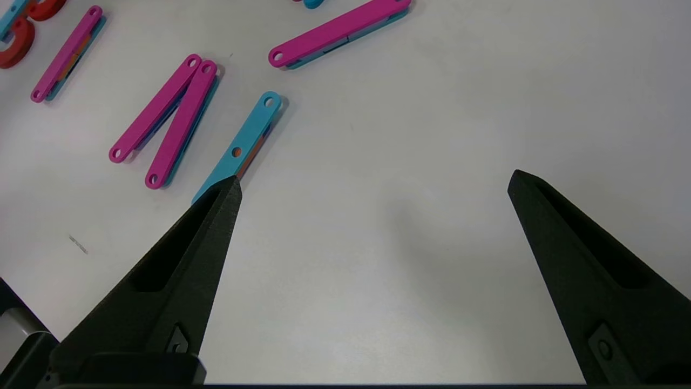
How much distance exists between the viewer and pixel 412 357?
0.224 metres

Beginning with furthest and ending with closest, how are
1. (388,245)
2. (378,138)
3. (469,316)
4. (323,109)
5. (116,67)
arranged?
(116,67) → (323,109) → (378,138) → (388,245) → (469,316)

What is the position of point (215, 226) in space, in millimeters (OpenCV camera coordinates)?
(-38, 8, 100)

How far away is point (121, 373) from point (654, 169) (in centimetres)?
28.1

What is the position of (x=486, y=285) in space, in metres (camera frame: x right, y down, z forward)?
(0.088, 0.055, 0.224)

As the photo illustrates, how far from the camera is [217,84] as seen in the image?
0.331 metres

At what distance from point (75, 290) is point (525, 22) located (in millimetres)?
444

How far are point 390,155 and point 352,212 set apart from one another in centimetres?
5.2

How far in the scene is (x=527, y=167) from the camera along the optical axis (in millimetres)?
236

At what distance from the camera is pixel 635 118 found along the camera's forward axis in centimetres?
22.6

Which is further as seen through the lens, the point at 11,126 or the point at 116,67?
the point at 11,126

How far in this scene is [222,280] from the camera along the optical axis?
0.909ft

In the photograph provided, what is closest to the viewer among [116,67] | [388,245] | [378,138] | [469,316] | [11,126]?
[469,316]

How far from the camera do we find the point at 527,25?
0.262 metres

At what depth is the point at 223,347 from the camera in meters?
0.262

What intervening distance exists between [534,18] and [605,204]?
148 millimetres

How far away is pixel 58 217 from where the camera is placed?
34.8 centimetres

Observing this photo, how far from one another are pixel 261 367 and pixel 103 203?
224mm

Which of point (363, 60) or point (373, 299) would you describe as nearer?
point (373, 299)

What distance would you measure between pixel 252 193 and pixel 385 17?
0.181m

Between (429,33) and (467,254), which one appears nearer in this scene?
(467,254)

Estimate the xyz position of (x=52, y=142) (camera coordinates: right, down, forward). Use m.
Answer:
(-0.322, -0.061, 0.379)

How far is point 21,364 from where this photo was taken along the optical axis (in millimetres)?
373
